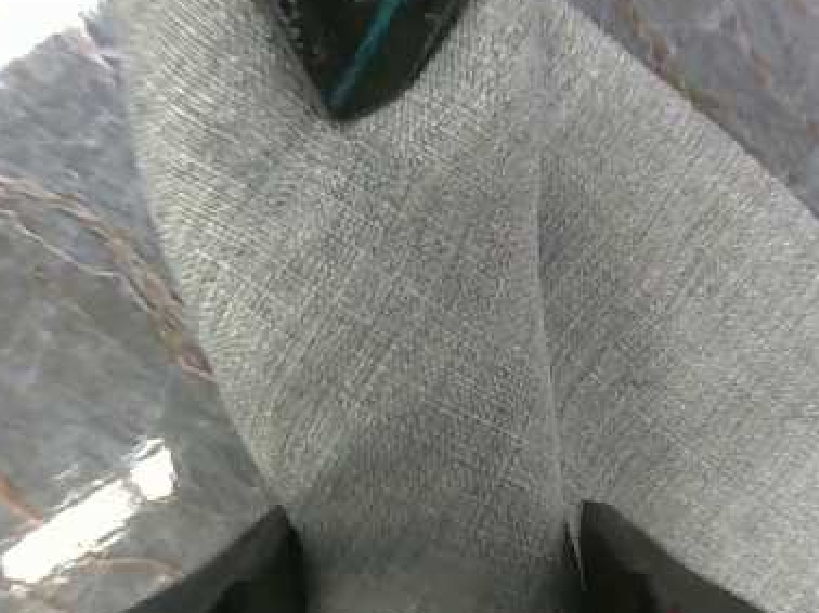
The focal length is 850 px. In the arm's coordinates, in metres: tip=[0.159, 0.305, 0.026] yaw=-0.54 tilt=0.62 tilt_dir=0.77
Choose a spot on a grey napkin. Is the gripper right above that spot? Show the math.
Grey napkin: pixel (518, 293)
Going straight down, the gripper lands at: (444, 521)
Gap right in the image ≈ 0.010 m
Gap up in the image ≈ 0.041 m
Image right, in the arm's axes = (cos(yaw), sin(yaw)) = (cos(-0.54), sin(-0.54)) = (0.858, -0.514)
Image up, in the arm's axes = (-sin(yaw), cos(yaw)) = (0.514, 0.858)
Move = gap right × image right + gap up × image up = 0.010 × (0.858, -0.514) + 0.041 × (0.514, 0.858) = (0.030, 0.030) m
Goal = tip + move = (0.159, 0.305) + (0.030, 0.030) = (0.189, 0.335) m
Distance to move = √(0.030² + 0.030²) = 0.042 m
Lined up (within 0.02 m)? 0.042 ≥ 0.02, so no
